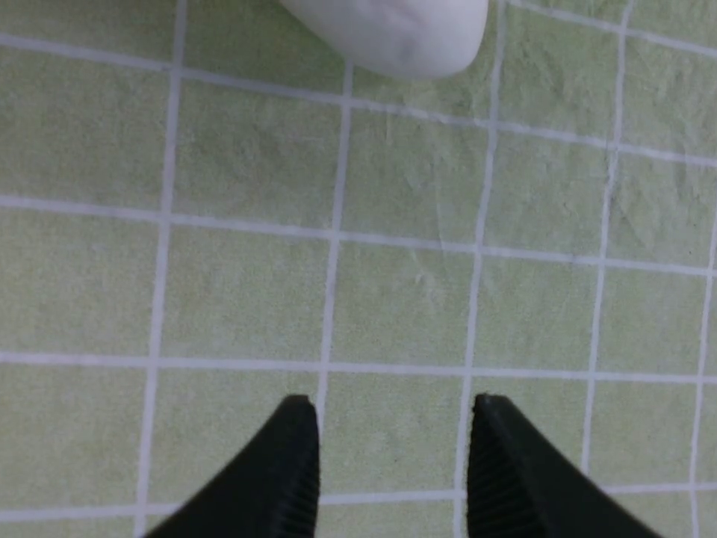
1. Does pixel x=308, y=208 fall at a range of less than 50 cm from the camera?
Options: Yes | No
Yes
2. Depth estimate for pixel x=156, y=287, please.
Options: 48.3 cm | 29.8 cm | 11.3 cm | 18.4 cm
18.4 cm
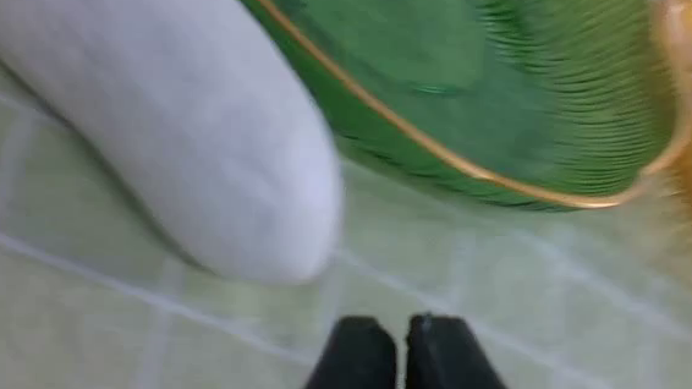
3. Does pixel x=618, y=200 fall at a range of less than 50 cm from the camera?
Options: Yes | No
Yes
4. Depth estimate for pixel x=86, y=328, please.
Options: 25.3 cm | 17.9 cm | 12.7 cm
25.3 cm
